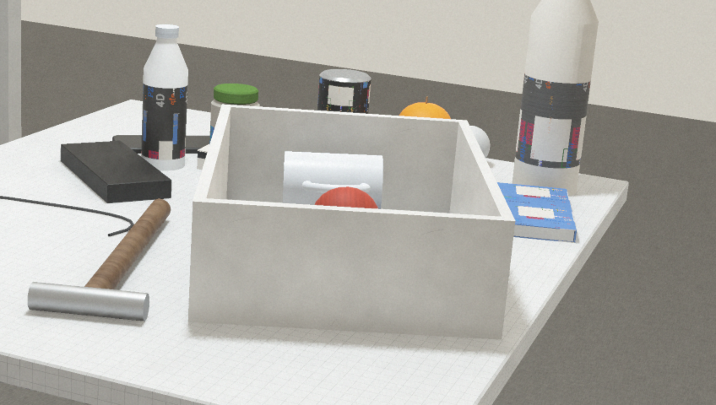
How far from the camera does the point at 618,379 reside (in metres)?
3.06

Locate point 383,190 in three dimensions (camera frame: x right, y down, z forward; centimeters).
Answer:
(3.2, -1.5, 160.1)

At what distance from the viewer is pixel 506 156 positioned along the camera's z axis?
4.99 metres

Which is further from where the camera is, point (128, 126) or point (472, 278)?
point (128, 126)

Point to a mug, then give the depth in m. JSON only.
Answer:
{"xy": [329, 175], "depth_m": 1.481}

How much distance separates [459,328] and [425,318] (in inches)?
1.38

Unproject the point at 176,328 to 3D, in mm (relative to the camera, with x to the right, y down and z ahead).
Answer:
(-169, 118, 1210)

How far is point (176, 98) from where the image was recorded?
1686 millimetres

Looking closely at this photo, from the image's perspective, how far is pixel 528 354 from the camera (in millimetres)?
3159

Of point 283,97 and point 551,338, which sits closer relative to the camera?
point 551,338

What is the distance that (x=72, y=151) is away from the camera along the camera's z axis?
1.68 meters

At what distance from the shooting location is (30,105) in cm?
519.0

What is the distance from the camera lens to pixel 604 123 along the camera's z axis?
5.66m

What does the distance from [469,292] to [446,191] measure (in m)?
0.39

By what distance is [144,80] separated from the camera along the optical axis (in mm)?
1687

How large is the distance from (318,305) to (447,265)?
0.13m

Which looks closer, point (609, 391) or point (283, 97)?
point (609, 391)

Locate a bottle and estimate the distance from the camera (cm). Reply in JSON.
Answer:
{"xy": [165, 102], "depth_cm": 168.1}

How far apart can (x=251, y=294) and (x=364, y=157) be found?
13.03 inches
